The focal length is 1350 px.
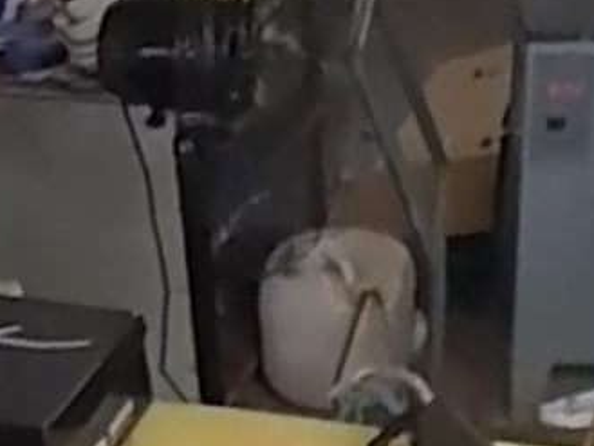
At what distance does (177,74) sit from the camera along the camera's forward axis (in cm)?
163.3

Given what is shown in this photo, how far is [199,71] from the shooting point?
63.78 inches

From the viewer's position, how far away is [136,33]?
1612mm

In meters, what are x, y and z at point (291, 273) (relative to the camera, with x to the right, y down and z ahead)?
(-0.011, 0.101, 2.686)

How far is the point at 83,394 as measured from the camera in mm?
1353

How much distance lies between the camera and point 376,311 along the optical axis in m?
2.624

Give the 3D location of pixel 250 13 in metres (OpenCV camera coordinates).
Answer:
(-0.054, -0.236, 1.542)

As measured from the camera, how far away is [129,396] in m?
1.453

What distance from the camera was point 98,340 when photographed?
4.580 feet

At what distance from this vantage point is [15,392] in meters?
1.329

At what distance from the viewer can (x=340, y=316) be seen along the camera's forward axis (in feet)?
8.790

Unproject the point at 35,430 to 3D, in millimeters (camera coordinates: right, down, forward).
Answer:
(-250, 198, 1274)
